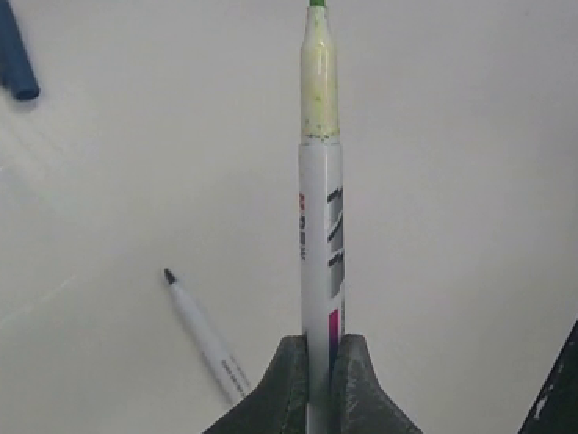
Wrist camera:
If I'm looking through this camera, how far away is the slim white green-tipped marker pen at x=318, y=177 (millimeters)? 135 millimeters.
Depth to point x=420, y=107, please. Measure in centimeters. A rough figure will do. 38 centimeters.
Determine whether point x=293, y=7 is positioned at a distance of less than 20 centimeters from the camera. Nope.
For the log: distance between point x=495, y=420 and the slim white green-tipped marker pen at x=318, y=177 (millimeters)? 243 millimeters.
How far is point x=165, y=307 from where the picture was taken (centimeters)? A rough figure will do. 26 centimeters.
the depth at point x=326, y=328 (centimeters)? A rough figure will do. 14 centimeters.
